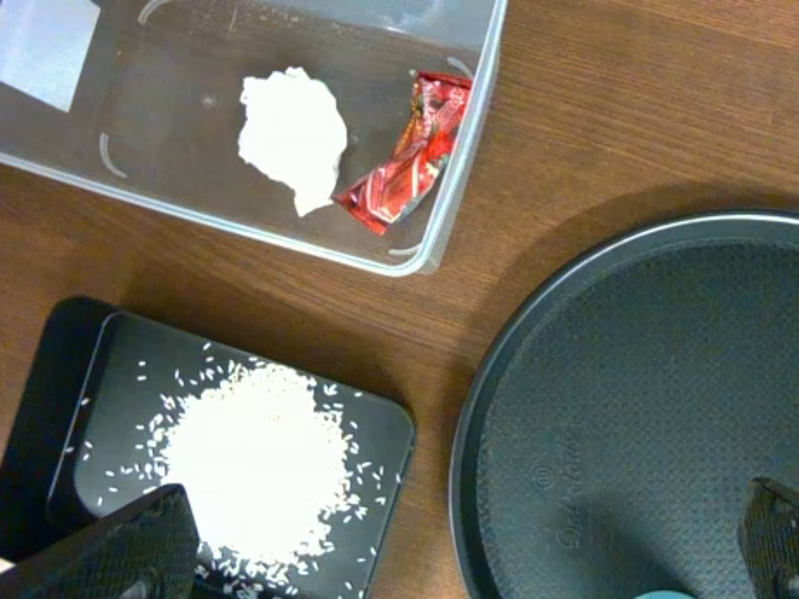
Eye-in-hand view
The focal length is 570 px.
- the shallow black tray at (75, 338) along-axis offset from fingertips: 11.3 inches
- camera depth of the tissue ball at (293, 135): 15.3 inches
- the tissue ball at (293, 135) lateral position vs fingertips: 4.9 inches left
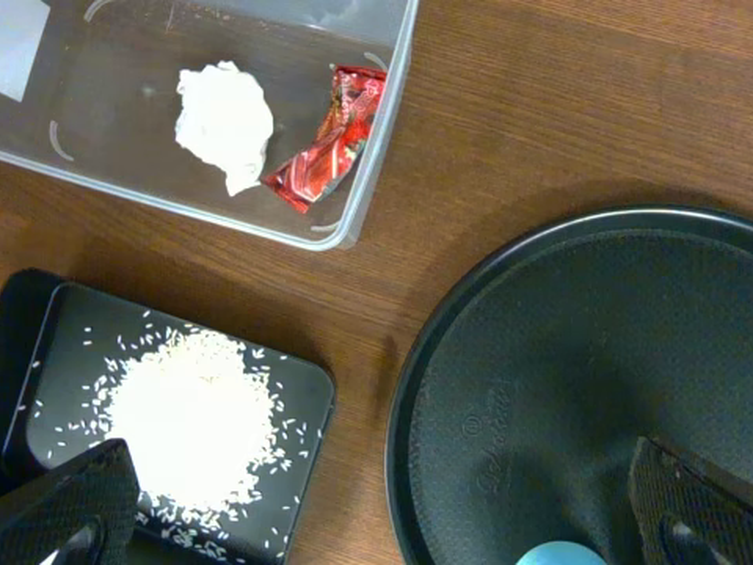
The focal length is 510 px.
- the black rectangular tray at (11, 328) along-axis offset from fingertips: 10.7 inches
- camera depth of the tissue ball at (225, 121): 15.3 inches
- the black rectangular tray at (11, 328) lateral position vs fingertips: 11.8 inches left
